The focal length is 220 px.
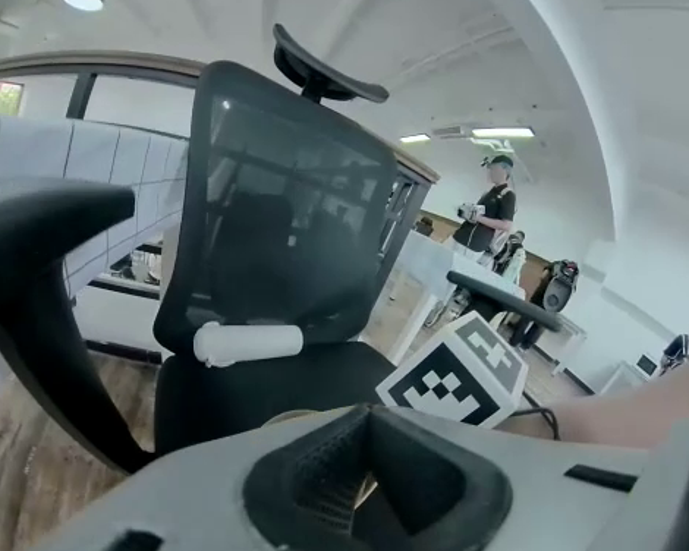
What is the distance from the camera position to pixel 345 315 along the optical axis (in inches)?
22.38

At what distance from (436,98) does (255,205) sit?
5259 millimetres

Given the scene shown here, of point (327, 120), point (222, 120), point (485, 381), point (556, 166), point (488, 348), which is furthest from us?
point (556, 166)

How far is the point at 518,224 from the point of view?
377.8cm

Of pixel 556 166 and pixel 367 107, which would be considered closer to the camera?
pixel 556 166

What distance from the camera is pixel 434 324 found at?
2.21 m

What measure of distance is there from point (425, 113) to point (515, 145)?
221.5 cm

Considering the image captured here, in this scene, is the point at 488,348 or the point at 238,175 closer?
the point at 488,348

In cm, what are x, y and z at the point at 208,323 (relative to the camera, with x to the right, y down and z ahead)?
(-24.5, 8.1, 36.7)

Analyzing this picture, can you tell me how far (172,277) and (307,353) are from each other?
1.016ft

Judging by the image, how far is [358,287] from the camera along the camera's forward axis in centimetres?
57.4

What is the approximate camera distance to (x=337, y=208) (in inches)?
20.36

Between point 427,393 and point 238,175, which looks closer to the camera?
point 427,393

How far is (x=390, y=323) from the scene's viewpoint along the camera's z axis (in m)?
1.90

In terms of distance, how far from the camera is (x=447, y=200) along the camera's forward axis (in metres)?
5.48

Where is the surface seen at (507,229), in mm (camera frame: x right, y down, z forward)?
(1343, -414, 1568)

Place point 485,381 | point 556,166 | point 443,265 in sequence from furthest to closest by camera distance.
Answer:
point 556,166 → point 443,265 → point 485,381

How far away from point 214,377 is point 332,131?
58.0cm

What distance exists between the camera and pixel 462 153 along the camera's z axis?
5.13 meters

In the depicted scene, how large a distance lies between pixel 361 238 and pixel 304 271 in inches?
6.93

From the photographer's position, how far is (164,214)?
0.33 m

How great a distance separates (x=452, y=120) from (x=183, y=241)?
573.5 cm

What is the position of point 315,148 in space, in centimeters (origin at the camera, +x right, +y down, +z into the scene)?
(-6.8, -28.8, 47.8)
